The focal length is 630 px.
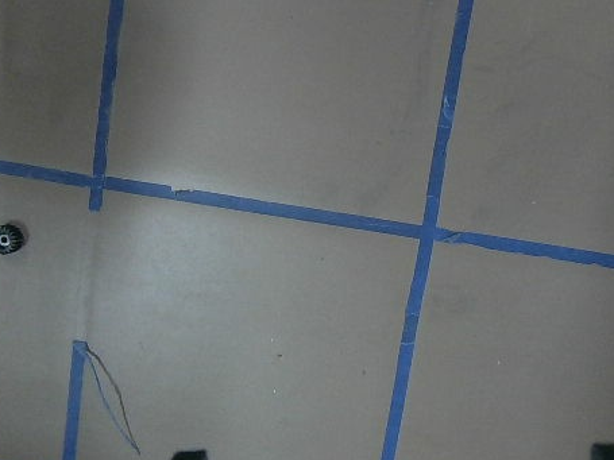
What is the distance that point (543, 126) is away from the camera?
17.08 inches

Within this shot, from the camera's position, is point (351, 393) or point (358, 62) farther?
point (351, 393)

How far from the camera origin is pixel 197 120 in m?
0.462

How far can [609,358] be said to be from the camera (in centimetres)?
45.2

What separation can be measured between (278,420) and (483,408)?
0.519 ft

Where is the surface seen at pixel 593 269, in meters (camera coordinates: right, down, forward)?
(0.209, 0.029, 0.444)

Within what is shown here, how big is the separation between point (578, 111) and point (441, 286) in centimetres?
15.7

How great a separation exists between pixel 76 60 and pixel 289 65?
0.155 metres

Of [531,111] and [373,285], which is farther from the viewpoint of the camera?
[373,285]

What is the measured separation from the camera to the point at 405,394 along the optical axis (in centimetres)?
47.4

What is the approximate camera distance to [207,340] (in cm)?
48.5

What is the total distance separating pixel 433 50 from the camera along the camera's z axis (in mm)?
435

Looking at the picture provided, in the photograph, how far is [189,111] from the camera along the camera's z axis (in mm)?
462

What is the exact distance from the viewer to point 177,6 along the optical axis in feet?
1.481

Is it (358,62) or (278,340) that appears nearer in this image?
(358,62)

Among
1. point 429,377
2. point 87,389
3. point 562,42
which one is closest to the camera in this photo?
point 562,42

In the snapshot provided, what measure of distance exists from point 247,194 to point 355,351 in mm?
143

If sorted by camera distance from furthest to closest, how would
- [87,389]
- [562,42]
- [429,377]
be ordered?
[87,389]
[429,377]
[562,42]

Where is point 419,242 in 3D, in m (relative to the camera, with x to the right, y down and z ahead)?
(0.082, 0.009, 0.456)

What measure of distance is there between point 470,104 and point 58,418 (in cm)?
39.9

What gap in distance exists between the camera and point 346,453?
0.486 m

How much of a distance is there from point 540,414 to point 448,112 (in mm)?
238

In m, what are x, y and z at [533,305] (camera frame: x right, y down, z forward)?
(0.168, 0.056, 0.453)
